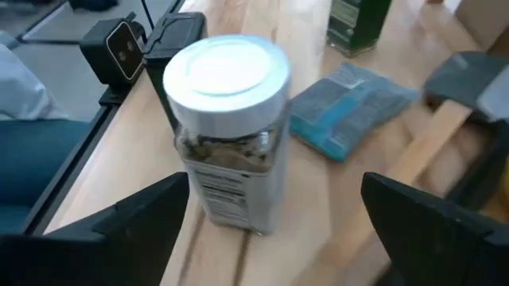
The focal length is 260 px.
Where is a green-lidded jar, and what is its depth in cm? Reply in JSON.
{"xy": [358, 15], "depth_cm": 23.5}
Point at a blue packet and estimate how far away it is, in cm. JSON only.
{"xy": [354, 99], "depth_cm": 20.0}
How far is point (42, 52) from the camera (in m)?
1.72
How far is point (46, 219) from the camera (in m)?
0.17
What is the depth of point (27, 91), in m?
0.55
